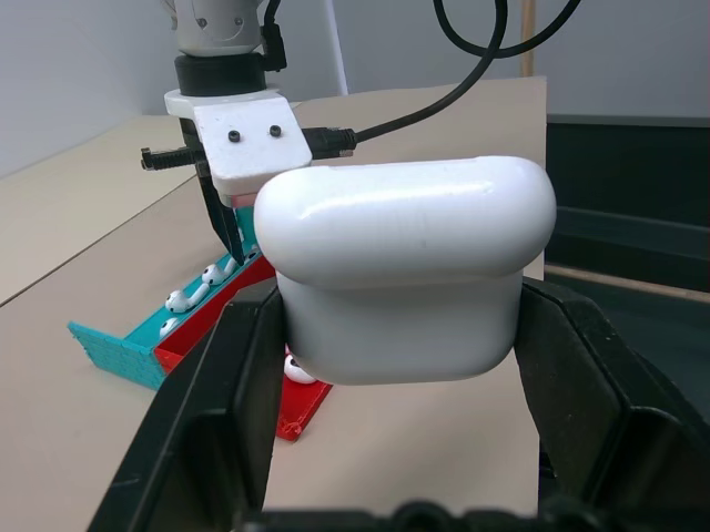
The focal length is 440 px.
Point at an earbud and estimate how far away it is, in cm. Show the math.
Pixel: (179, 304)
Edges: (165, 305), (205, 294)
Size in the image = sqrt((205 - 165)^2 + (305 - 294)^2) = 41 px
True size ≈ 2.5 cm
Depth = focal length * true size / size in the image = 440 * 2.5 / 41 = 26.8 cm
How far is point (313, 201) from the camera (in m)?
0.07
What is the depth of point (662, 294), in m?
1.03
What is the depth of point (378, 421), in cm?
18.4
